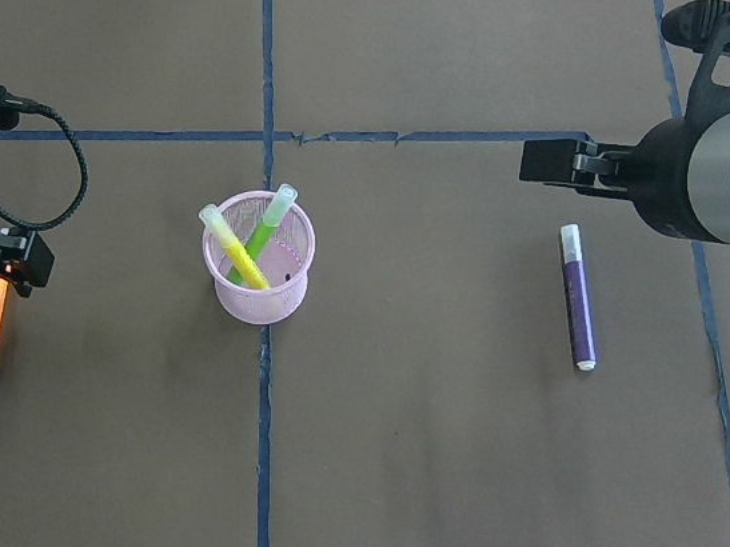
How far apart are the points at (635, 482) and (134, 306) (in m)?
0.458
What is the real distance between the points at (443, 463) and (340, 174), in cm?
28.3
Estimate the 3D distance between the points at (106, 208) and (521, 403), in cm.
41.4
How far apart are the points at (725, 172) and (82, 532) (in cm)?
55.9
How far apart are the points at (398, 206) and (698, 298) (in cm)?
28.3
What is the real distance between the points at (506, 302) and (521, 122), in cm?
18.3
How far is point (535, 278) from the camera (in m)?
0.850
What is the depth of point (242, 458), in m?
0.790
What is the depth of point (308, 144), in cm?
89.5
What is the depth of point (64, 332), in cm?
82.8
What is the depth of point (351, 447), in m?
0.796
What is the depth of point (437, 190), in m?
0.881
